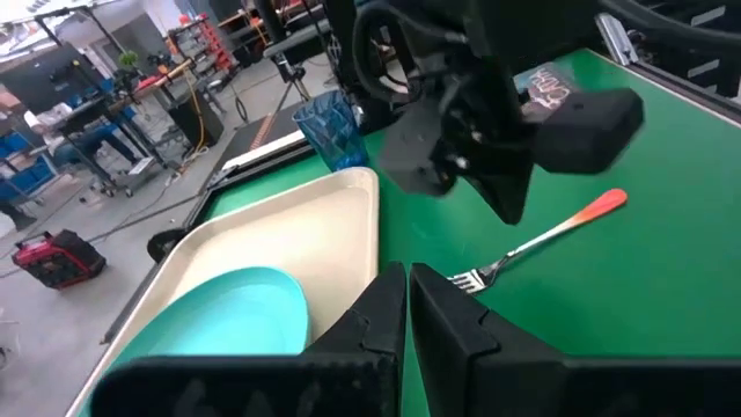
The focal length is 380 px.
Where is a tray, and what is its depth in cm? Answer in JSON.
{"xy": [305, 232], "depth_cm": 51.8}
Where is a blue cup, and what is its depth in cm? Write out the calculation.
Position in the image: (325, 119)
Edge pixels: (315, 149), (355, 121)
Size in the image = √((355 - 315)² + (149 - 121)²) = 49 px
Real size ≈ 7.4 cm
Distance from the camera = focal length × real size / size in the image = 380 × 7.4 / 49 = 57.4 cm
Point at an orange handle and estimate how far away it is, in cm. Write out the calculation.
Position in the image: (614, 198)
Edge pixels: (571, 222), (624, 192)
Size in the image = √((624 - 571)² + (222 - 192)²) = 61 px
Real size ≈ 5.7 cm
Distance from the camera = focal length × real size / size in the image = 380 × 5.7 / 61 = 35.5 cm
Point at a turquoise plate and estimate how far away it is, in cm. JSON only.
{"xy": [240, 316], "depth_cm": 42.4}
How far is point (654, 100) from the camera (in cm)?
42.9
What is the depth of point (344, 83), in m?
0.61
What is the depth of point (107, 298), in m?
2.65
